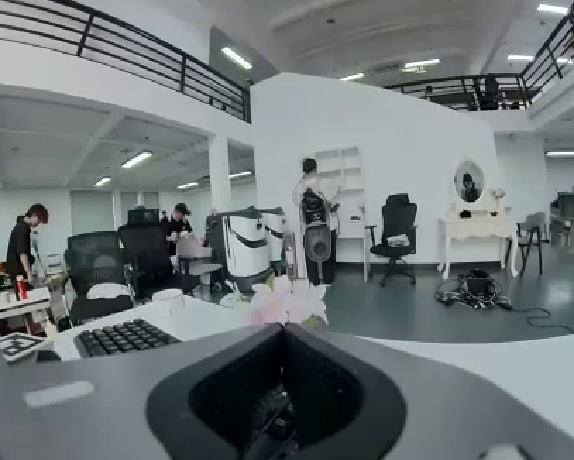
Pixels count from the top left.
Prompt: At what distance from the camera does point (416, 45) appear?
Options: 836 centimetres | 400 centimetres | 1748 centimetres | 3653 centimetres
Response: 400 centimetres

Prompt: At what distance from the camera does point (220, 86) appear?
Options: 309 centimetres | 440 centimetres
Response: 309 centimetres

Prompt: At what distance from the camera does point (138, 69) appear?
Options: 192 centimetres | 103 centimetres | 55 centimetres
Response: 192 centimetres

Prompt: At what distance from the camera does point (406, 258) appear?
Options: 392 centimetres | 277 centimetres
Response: 277 centimetres

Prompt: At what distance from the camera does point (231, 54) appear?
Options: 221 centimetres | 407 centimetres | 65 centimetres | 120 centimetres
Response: 407 centimetres

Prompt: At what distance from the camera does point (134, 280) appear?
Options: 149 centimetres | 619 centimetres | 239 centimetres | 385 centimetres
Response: 149 centimetres

